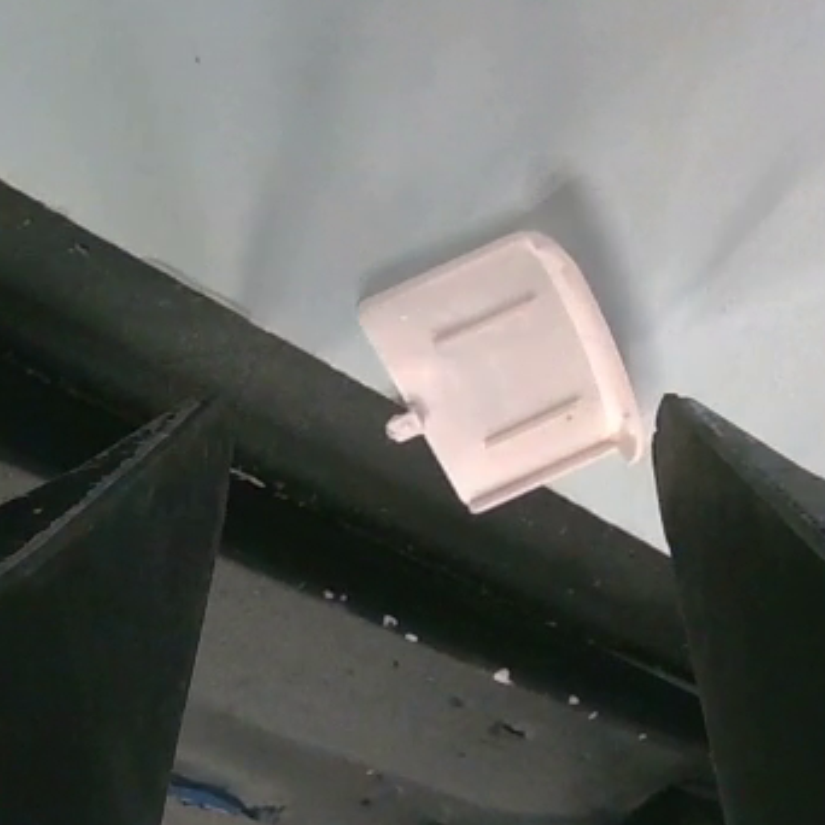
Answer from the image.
[request] For alignment with the small white plastic cover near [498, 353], what lateral step should the arm take (centimeters)? Roughly is fine.
[reply] right by 1 centimetre
[request] In this picture, how far from the camera is the small white plastic cover?
1: 3 centimetres
2: 9 centimetres
3: 5 centimetres
4: 16 centimetres
[reply] 4: 16 centimetres
